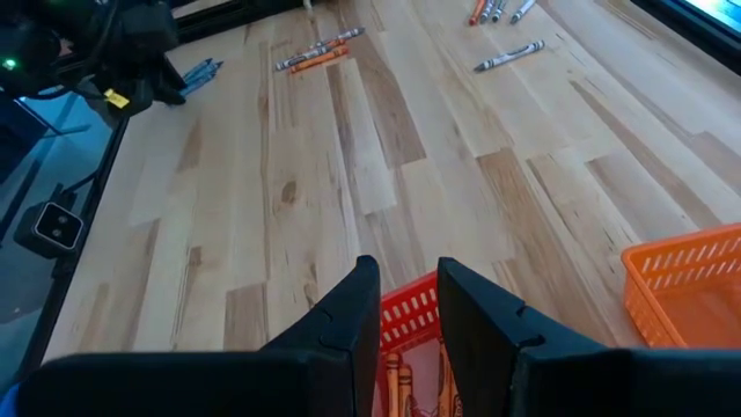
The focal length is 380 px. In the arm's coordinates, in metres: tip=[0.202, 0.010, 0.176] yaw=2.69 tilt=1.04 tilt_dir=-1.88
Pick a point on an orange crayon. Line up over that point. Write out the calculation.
Orange crayon: pixel (391, 358)
Spot straight below the gripper: (456, 403)
Gap right in the picture: about -0.043 m
Gap up in the picture: about 0.029 m
Picture right, in the arm's axes = (cos(yaw), sin(yaw)) = (cos(2.69), sin(2.69)) = (-0.900, 0.436)
Picture up, in the arm's axes = (-sin(yaw), cos(yaw)) = (-0.436, -0.900)
Move = gap right * picture right + gap up * picture up = -0.043 * (-0.900, 0.436) + 0.029 * (-0.436, -0.900) = (0.026, -0.045) m
Target = tip + move = (0.202, 0.010) + (0.026, -0.045) = (0.228, -0.035) m
Distance to move = sqrt(0.026^2 + (-0.045)^2) = 0.052 m
Lined up to begin with (within 0.02 m)? 0.052 >= 0.02, so no
